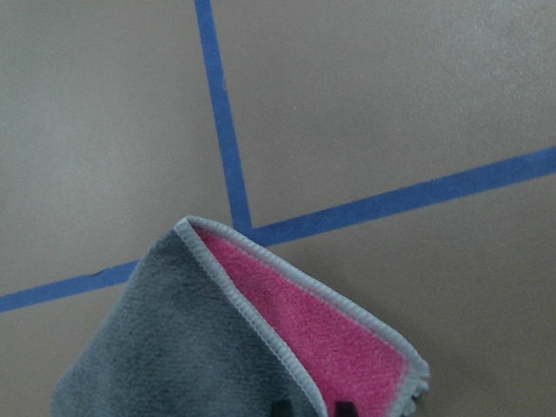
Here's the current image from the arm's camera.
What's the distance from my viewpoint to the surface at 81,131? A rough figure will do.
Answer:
approximately 251mm
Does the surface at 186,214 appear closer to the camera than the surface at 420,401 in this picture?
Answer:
no
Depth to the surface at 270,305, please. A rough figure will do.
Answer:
approximately 169mm
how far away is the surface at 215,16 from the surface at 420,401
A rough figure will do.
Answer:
approximately 216mm
